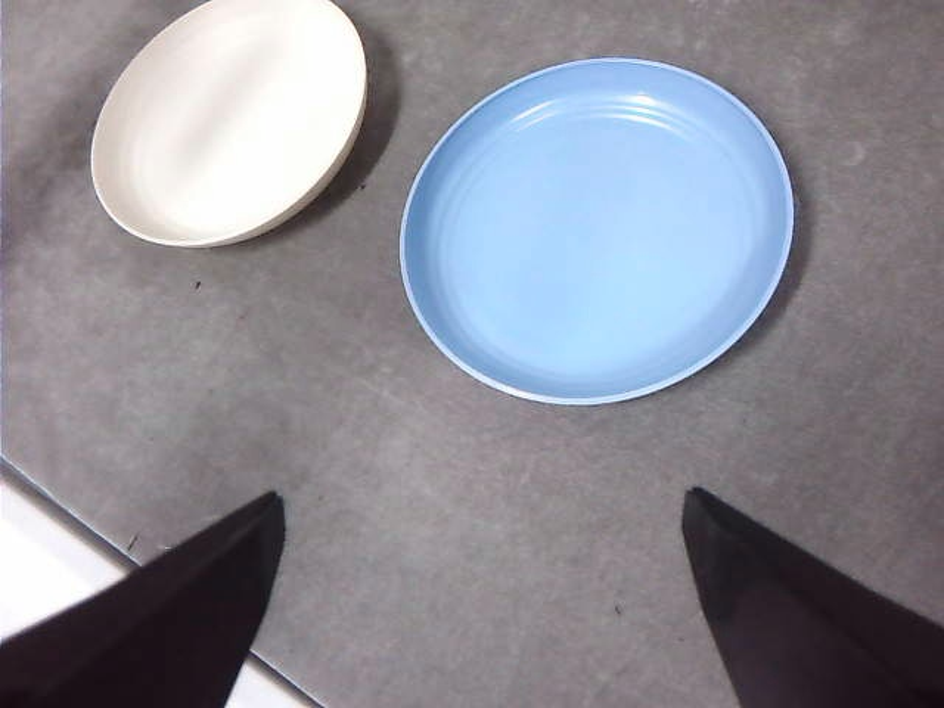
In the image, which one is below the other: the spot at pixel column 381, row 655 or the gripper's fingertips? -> the spot at pixel column 381, row 655
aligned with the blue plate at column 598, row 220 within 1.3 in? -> no
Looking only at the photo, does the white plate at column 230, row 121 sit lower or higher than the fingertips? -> higher
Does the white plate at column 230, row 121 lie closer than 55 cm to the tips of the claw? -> yes
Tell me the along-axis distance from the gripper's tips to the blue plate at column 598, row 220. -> 26.1 cm
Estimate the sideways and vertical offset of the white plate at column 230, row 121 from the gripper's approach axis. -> left: 17.1 cm, then up: 5.4 cm
